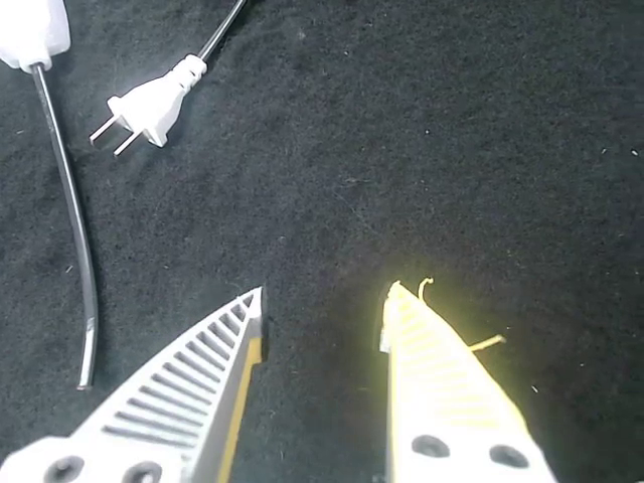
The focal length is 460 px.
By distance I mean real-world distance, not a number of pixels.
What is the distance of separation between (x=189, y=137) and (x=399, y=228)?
90mm

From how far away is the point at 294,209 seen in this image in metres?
0.169

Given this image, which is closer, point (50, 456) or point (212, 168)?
point (50, 456)

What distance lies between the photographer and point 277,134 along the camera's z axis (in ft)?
0.589

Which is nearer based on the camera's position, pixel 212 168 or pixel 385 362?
pixel 385 362

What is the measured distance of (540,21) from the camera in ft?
0.605

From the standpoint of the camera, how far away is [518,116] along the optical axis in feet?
0.566

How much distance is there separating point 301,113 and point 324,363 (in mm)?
96

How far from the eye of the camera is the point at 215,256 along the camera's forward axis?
0.167 meters

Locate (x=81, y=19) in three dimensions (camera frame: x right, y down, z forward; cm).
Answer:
(-10.2, -9.6, 20.5)

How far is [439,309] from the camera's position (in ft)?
0.505

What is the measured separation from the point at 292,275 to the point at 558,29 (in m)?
0.144

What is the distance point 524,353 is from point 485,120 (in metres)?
0.085

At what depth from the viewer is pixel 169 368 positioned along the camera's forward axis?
0.312ft

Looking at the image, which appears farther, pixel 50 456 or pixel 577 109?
pixel 577 109

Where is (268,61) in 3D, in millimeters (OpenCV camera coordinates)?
(-17, -71, 190)

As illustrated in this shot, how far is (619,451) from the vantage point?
0.137 m

